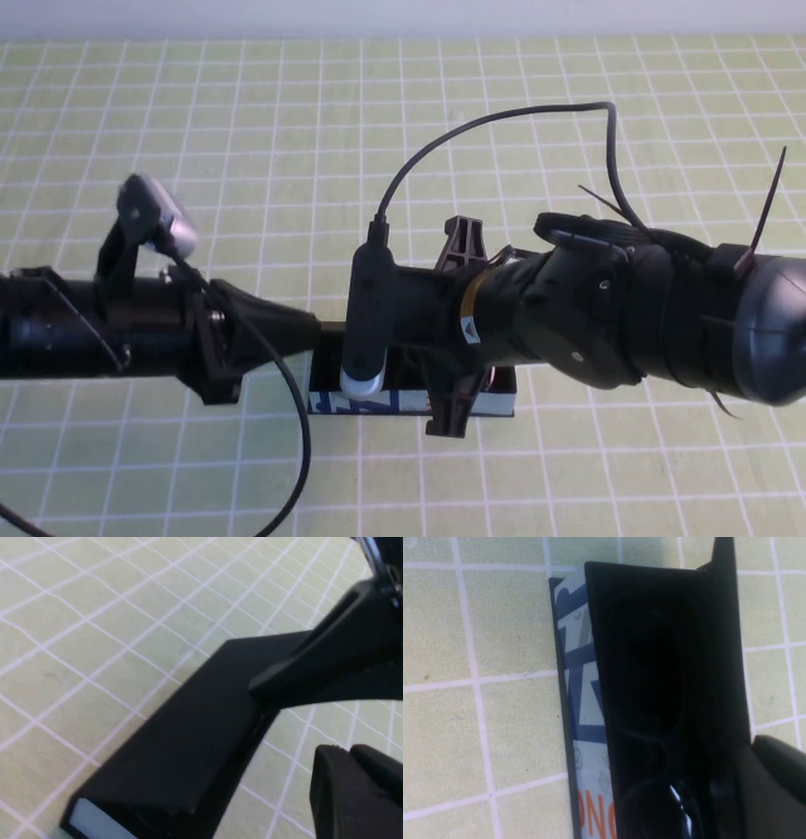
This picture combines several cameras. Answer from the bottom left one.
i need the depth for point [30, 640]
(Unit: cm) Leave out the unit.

26.2

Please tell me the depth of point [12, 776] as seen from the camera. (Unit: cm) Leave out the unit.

20.1

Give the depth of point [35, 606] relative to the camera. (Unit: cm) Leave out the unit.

28.5

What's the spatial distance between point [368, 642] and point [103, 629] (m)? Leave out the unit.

0.205

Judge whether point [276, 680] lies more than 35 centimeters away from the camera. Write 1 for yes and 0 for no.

0

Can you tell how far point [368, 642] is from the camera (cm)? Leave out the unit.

15.1

